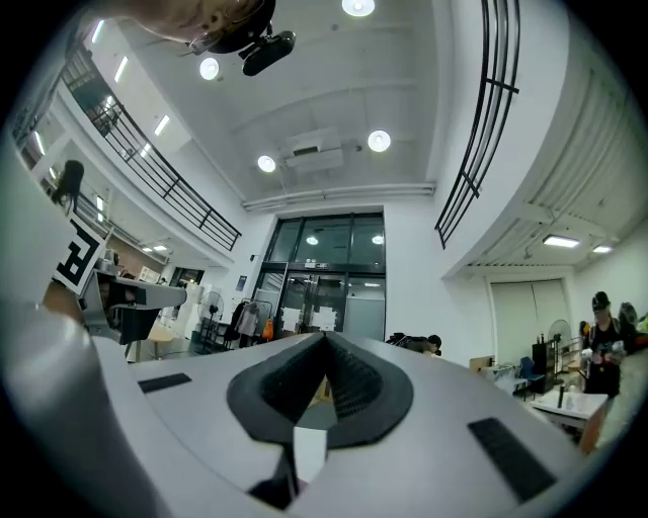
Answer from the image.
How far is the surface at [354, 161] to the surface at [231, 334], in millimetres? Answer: Just about 6126 millimetres.
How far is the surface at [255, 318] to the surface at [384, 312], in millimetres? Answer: Just about 3142 millimetres.
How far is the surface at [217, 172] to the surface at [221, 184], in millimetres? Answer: Just about 437 millimetres.
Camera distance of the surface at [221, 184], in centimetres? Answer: The depth is 432.5 centimetres.
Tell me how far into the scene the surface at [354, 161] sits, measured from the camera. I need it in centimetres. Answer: It's roughly 436.5 centimetres from the lens.
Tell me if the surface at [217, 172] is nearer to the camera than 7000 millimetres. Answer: Yes
